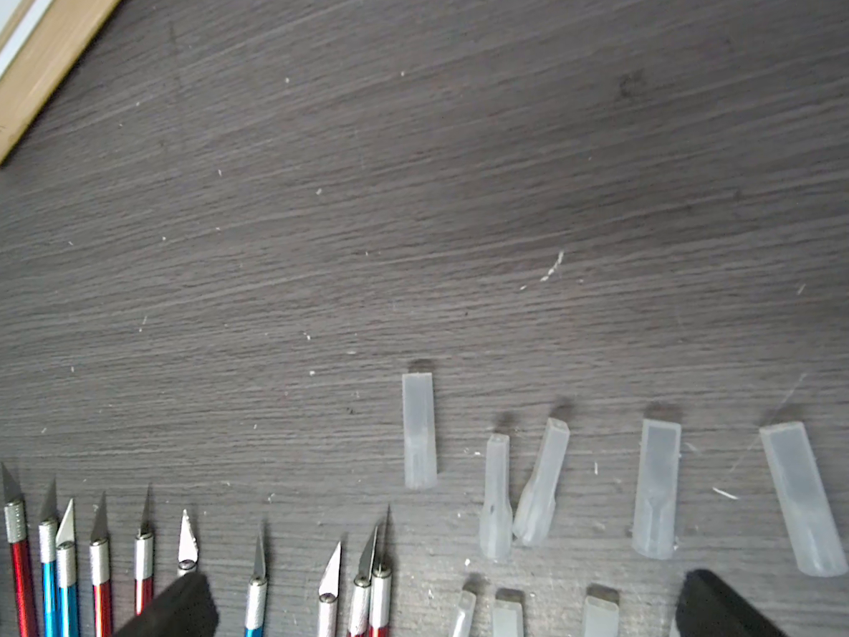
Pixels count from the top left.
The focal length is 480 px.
Query: What lateral offset do the fingertips have to make up to be aligned with the translucent protective cap @ (658, 472)?
A. left: 66 millimetres B. right: 66 millimetres
Result: B. right: 66 millimetres
Query: Please estimate how far the translucent protective cap @ (658, 472) lies ahead of the gripper tips along its pointing axis.
A. 125 millimetres B. 29 millimetres C. 60 millimetres D. 14 millimetres
Result: C. 60 millimetres
